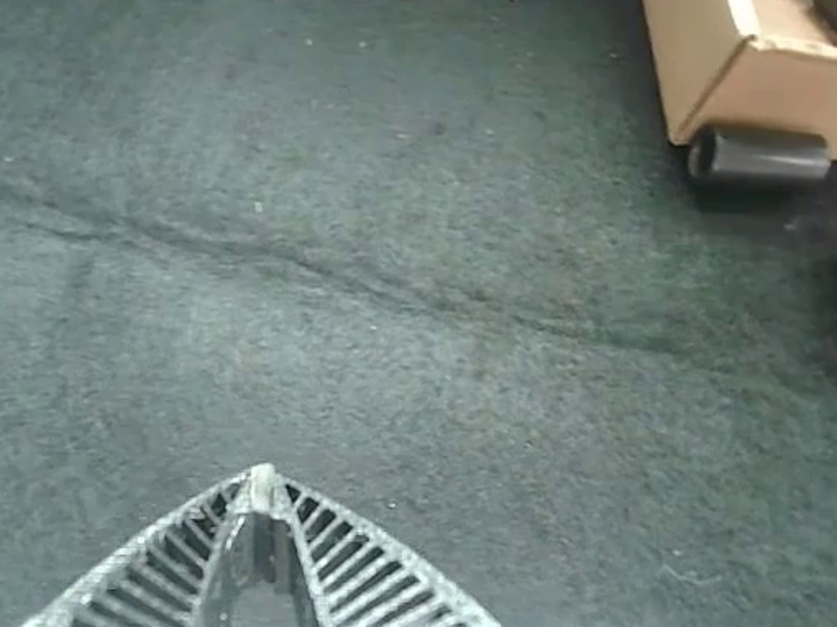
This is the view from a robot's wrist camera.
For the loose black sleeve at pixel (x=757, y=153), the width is 0.7 inches.
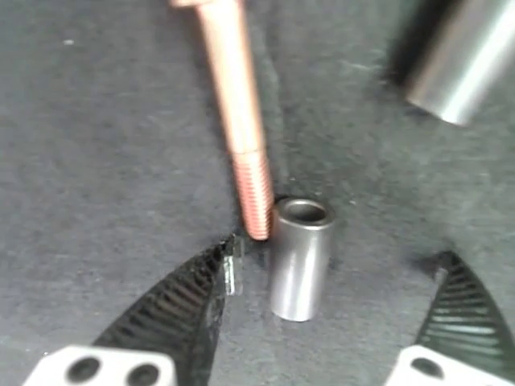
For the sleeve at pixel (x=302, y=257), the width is 0.8 inches.
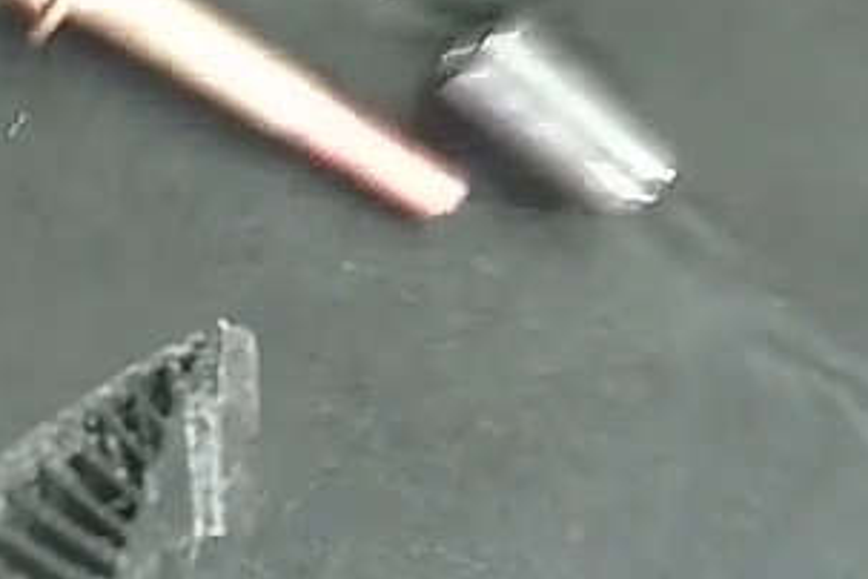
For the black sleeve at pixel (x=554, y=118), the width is 0.7 inches.
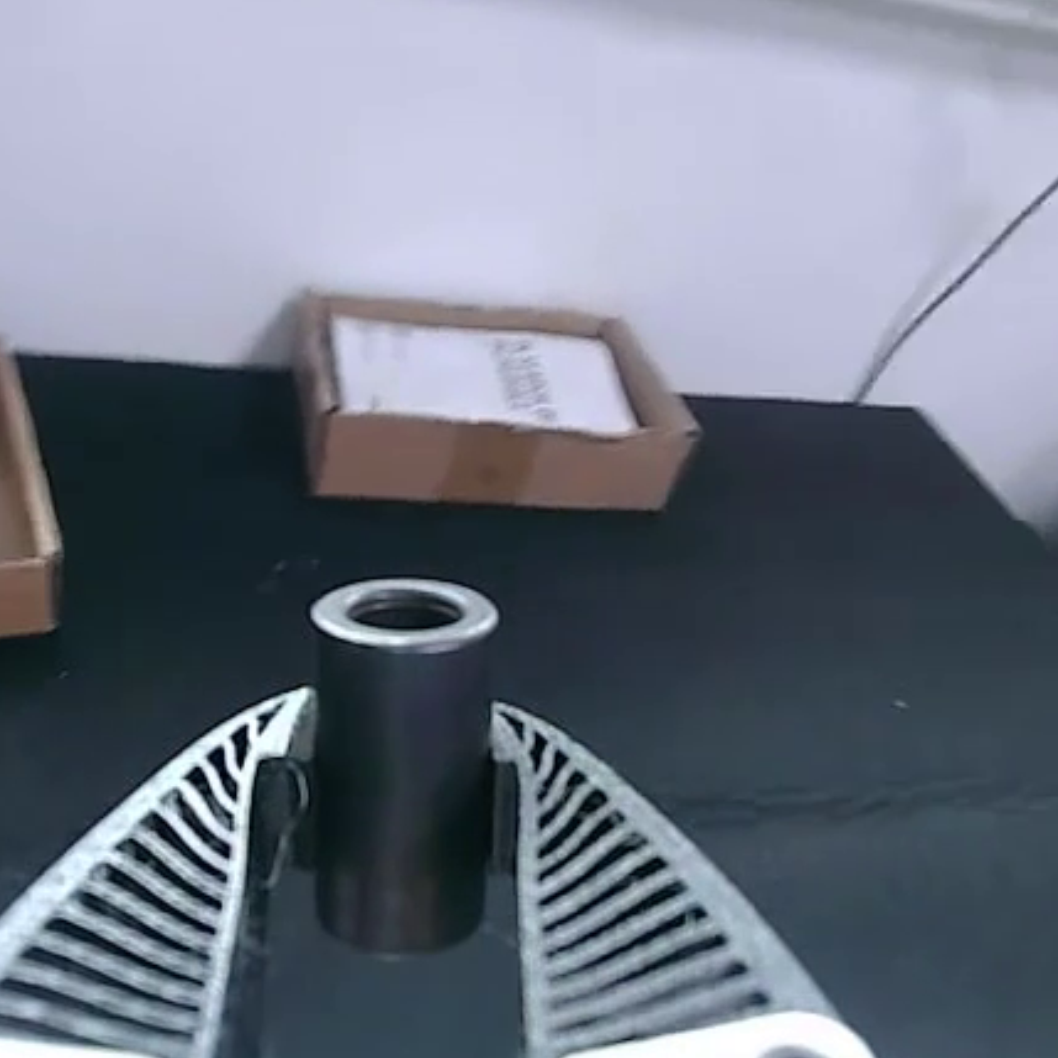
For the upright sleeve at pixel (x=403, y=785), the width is 0.8 inches.
